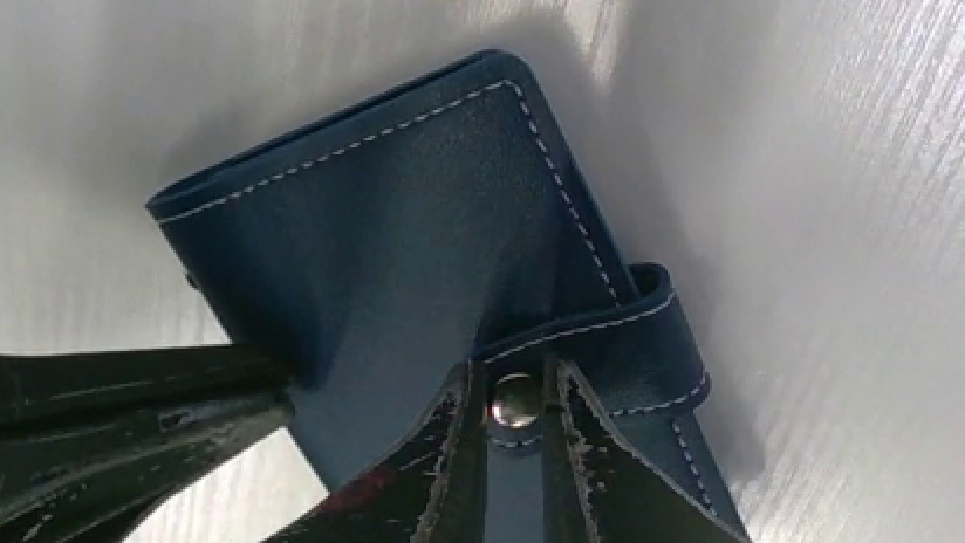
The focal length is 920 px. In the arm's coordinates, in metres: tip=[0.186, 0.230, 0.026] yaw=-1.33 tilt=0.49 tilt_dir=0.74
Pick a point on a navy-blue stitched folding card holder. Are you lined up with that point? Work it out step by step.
Navy-blue stitched folding card holder: pixel (418, 235)
Spot straight below the gripper: (521, 372)
Offset right in the picture ≈ -0.017 m
Offset up in the picture ≈ 0.022 m
Picture right, in the arm's axes = (cos(yaw), sin(yaw)) = (cos(-1.33), sin(-1.33)) = (0.238, -0.971)
Picture up, in the arm's axes = (-sin(yaw), cos(yaw)) = (0.971, 0.238)
Move = offset right × picture right + offset up × picture up = -0.017 × (0.238, -0.971) + 0.022 × (0.971, 0.238) = (0.017, 0.022) m
Goal = tip + move = (0.186, 0.230) + (0.017, 0.022) = (0.203, 0.252) m
Distance to move = √(0.017² + 0.022²) = 0.028 m
Lined up (within 0.02 m)? 0.028 ≥ 0.02, so no
